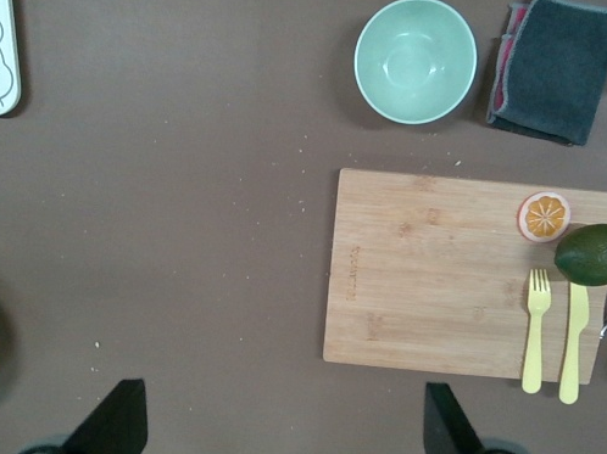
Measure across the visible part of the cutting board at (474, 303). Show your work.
True size ≈ 23.5 cm
Opposite edges: (469, 374), (485, 182)
Size in pixels = √((485 - 469)² + (374 - 182)²) = 193 px
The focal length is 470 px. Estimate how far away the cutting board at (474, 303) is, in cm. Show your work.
Distance = focal length · true size / size in pixels = 470 · 23.5 / 193 = 57.2 cm
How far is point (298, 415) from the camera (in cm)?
61.2
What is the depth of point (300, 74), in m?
0.518
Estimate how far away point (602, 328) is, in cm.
55.4
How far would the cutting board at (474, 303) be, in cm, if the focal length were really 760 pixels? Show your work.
Distance = focal length · true size / size in pixels = 760 · 23.5 / 193 = 92.5 cm
